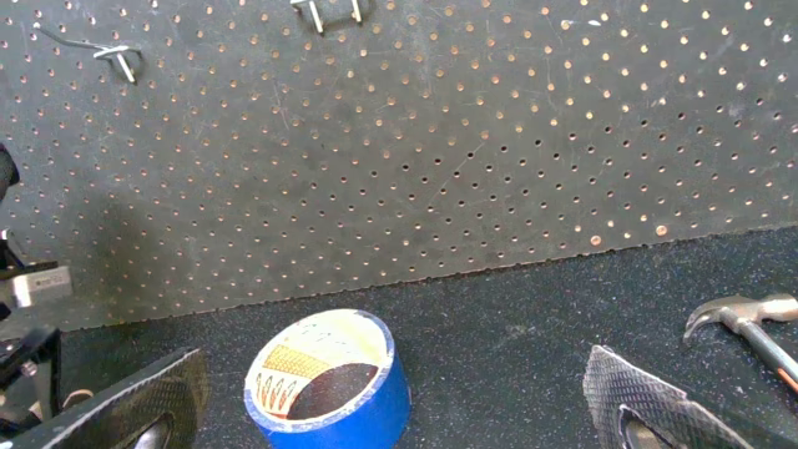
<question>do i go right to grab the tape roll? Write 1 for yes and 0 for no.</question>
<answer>0</answer>
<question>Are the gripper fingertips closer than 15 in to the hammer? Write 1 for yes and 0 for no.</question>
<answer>1</answer>
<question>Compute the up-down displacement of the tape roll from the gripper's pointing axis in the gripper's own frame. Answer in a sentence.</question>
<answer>Nudge it 6.4 in down.</answer>
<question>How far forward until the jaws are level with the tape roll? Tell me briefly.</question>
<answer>Around 5.0 in forward.</answer>
